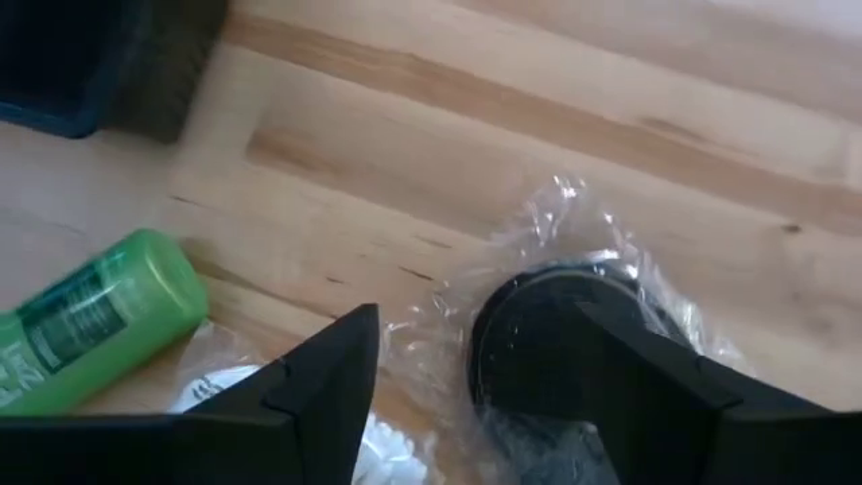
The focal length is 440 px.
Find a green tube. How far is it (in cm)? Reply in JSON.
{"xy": [88, 330], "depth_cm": 13.6}
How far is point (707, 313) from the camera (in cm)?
15.6
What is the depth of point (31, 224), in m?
0.166
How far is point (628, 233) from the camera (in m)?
0.161
